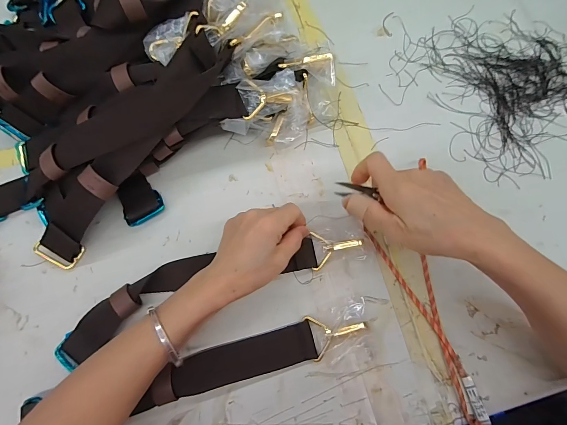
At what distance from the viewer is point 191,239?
0.333m

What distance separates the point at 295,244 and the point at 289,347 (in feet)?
0.342

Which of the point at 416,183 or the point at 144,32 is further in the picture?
the point at 144,32

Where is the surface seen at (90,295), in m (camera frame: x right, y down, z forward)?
(-0.202, 0.087, 0.317)

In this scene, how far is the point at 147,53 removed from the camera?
0.312 meters

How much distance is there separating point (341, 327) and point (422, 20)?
15.95 inches

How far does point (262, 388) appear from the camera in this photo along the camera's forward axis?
0.293m

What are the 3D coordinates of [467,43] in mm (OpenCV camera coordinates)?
(237, -219, 391)

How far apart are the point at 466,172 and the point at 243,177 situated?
25.8 centimetres

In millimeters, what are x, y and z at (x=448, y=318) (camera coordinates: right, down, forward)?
(169, 109, 311)

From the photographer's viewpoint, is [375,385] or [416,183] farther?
[375,385]

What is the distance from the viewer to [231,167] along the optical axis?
13.98 inches

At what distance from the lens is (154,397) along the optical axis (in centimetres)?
27.2

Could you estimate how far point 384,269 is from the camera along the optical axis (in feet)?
1.062

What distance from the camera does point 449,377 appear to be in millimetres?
293

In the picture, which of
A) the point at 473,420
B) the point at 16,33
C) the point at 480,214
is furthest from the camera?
the point at 16,33

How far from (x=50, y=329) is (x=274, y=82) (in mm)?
339

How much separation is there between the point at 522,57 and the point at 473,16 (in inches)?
3.25

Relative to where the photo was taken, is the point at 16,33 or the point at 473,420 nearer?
the point at 473,420

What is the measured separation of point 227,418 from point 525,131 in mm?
454

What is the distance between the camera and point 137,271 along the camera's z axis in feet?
1.055

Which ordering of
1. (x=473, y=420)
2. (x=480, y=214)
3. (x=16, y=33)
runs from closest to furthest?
(x=480, y=214), (x=473, y=420), (x=16, y=33)

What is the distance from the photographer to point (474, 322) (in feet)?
1.020
